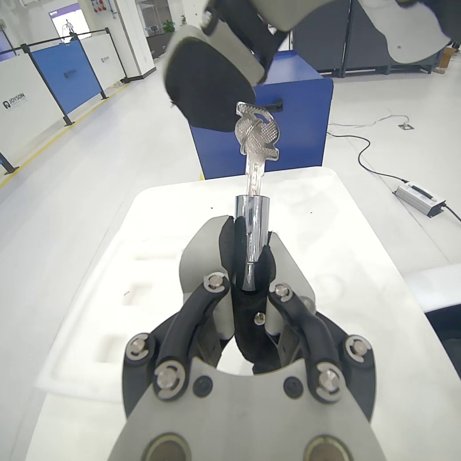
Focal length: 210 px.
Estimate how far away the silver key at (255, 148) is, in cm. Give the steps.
Physical size: about 2.1 cm
Edges: (240, 148), (277, 148)
Size in pixels = 277 - 240 = 37 px
Depth = focal length * physical size / size in pixels = 210 * 2.1 / 37 = 11.9 cm
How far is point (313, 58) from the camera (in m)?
3.333
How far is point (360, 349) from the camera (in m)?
0.071
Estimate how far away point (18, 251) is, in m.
1.439
